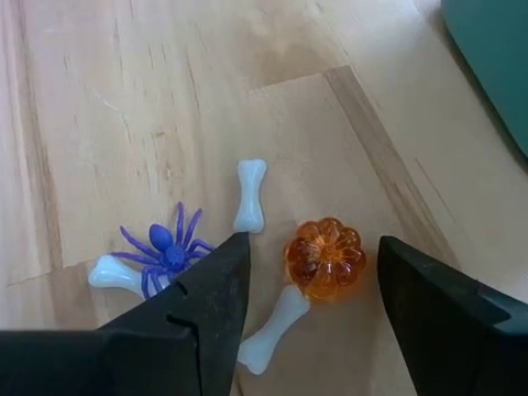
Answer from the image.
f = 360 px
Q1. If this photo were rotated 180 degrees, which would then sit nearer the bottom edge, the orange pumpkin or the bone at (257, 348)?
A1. the orange pumpkin

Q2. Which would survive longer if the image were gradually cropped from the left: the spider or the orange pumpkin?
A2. the orange pumpkin

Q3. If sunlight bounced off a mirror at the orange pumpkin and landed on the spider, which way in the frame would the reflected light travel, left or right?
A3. left

